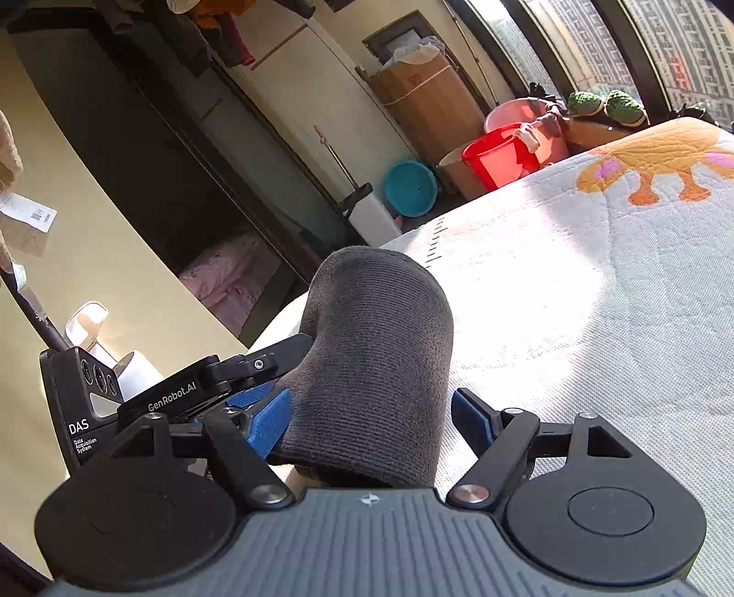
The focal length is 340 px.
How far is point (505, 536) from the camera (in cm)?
4.5

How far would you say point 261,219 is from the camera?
5.006 feet

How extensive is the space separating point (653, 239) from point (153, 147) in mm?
1972

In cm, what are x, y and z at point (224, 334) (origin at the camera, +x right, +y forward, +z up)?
(-39.1, 86.3, -6.3)

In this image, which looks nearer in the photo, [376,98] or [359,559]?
[359,559]

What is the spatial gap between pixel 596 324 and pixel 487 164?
1311 millimetres

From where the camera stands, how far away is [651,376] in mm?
125

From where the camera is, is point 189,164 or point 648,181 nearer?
point 648,181

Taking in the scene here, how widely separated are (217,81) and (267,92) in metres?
0.368

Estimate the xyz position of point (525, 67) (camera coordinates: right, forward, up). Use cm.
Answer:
(95.4, 154.7, 149.5)

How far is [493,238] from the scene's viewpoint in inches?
12.43

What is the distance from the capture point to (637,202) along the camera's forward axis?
0.689 feet

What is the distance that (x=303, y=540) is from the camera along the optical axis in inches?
1.80

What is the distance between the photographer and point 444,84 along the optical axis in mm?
1627

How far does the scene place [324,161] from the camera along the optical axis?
2179mm

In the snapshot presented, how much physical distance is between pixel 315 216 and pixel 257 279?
590mm

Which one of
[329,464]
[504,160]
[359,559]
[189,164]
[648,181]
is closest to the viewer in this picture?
[359,559]
